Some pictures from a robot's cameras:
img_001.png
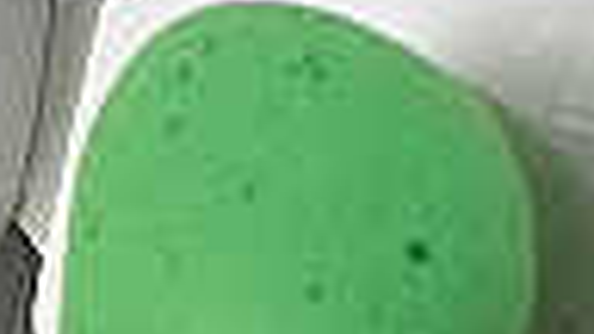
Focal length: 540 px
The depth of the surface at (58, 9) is 43.0 centimeters.
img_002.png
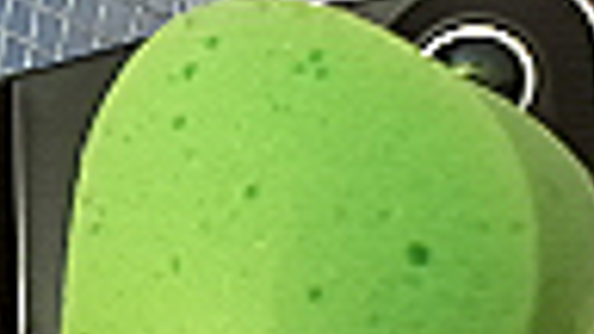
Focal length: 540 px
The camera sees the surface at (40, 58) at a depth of 71.9 centimeters.
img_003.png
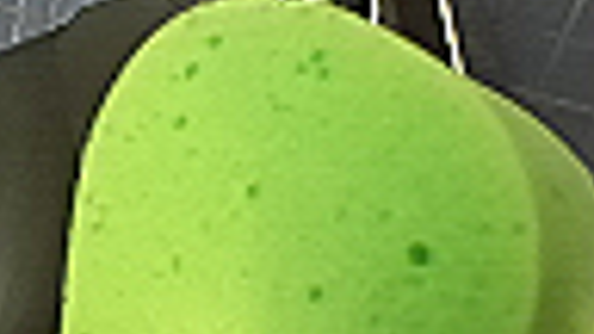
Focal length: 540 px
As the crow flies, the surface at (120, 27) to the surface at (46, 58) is 10.9 centimeters.
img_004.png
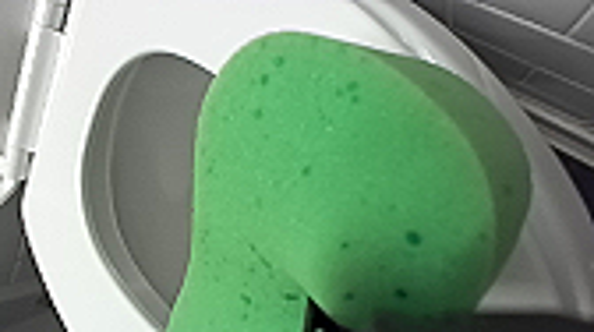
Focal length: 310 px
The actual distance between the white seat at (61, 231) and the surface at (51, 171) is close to 6.1 centimeters.
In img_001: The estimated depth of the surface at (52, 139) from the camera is 43.2 centimeters.
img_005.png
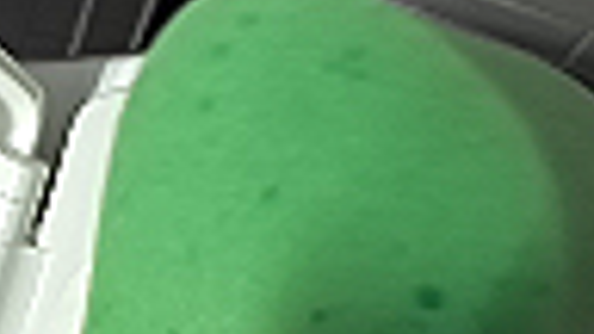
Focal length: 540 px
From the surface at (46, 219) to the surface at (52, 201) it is 1.0 centimeters.
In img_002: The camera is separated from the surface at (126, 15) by 66.2 centimeters.
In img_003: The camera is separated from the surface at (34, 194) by 39.0 centimeters.
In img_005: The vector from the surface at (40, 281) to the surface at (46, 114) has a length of 8.5 centimeters.
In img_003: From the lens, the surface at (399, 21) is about 27.4 centimeters away.
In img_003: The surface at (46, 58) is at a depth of 39.7 centimeters.
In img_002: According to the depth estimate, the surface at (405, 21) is 28.0 centimeters from the camera.
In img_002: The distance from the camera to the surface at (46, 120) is 43.1 centimeters.
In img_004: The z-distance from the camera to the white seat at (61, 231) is 30.2 centimeters.
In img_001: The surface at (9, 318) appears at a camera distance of 64.9 centimeters.
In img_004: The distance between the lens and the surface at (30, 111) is 29.5 centimeters.
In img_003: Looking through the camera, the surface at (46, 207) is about 38.5 centimeters away.
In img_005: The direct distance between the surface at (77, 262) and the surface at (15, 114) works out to 7.7 centimeters.
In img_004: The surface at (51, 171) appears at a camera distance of 30.8 centimeters.
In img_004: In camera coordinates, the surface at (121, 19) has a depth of 24.5 centimeters.
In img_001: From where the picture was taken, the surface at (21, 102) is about 41.4 centimeters away.
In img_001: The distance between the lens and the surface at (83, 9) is 41.9 centimeters.
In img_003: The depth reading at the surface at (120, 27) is 32.7 centimeters.
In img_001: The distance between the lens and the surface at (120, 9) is 32.4 centimeters.
